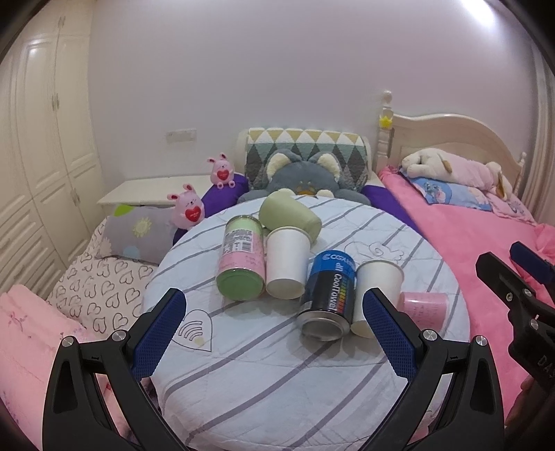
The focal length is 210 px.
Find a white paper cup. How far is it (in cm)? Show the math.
Location: (288, 245)
Endpoints: (287, 299), (288, 226)
Span in the image = √((288 - 287)² + (299 - 226)²) = 73 px
Real span ≈ 10.1 cm
Depth = focal length · real span / span in the image = 210 · 10.1 / 73 = 29.1 cm
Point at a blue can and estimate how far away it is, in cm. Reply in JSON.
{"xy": [324, 318], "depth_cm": 20.0}
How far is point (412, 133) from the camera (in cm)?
99.1
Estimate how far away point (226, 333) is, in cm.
23.2
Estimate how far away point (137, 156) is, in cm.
129.0
